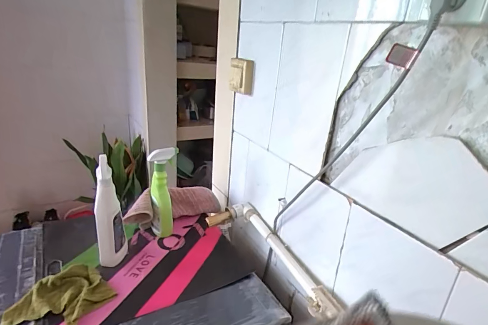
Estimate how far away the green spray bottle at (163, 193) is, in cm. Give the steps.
Edges: (162, 148), (158, 236)
Real size ≈ 23.8 cm
Size in the image = √((162 - 158)² + (236 - 148)²) = 88 px
Focal length ≈ 320 px
Depth = focal length · real size / size in the image = 320 · 23.8 / 88 = 86.5 cm
